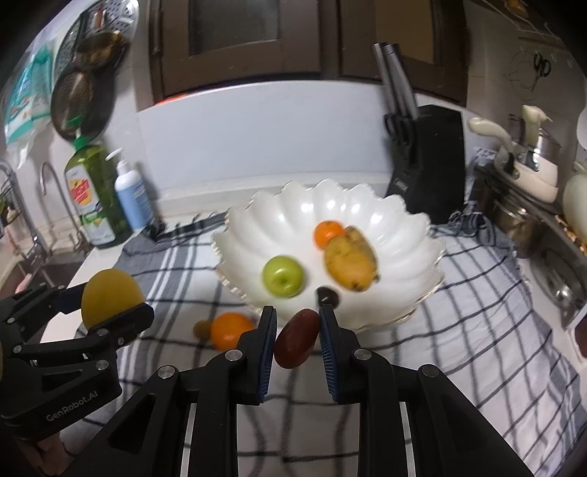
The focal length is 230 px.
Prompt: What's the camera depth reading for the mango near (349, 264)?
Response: I'd say 0.256 m.

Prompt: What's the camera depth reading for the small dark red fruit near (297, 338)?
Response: I'd say 0.103 m.

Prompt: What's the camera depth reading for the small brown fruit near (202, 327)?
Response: I'd say 0.223 m.

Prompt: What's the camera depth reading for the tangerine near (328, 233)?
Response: I'd say 0.307 m.

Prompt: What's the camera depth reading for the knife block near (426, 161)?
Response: I'd say 0.304 m.

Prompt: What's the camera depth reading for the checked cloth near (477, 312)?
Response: I'd say 0.232 m.

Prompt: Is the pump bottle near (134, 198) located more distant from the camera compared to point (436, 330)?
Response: yes

